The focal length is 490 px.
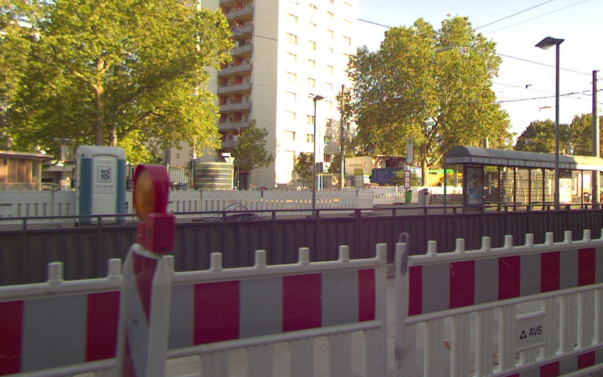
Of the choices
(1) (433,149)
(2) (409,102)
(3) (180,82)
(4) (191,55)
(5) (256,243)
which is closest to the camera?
(5) (256,243)

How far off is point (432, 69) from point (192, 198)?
32.7m

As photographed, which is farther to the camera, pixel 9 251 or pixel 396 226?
pixel 396 226

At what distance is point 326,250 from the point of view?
7.31m

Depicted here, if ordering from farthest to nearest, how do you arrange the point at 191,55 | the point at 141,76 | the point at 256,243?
the point at 141,76 → the point at 191,55 → the point at 256,243

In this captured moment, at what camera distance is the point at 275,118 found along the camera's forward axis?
70.4 m

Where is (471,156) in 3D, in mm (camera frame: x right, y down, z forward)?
(7674, -1405, 21500)

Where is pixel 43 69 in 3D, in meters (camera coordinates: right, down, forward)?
(-15.01, -6.77, 30.55)

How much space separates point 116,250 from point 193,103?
35602mm

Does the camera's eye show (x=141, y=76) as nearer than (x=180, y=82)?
Yes

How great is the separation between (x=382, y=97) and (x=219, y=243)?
1945 inches

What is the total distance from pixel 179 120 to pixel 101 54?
30.3 ft

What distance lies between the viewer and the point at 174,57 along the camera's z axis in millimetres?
30681

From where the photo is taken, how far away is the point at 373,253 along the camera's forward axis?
776 cm

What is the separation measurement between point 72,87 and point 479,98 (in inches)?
1253

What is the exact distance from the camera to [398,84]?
4843 cm

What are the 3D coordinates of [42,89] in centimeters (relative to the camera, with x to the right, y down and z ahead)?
(-1500, -560, 3049)

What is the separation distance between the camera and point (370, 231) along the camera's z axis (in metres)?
7.74

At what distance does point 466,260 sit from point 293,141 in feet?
214

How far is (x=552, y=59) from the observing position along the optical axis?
10370 mm

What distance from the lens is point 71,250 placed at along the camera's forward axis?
5.70 metres

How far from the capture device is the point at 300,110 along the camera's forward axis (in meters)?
74.1

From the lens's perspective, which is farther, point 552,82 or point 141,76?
point 141,76
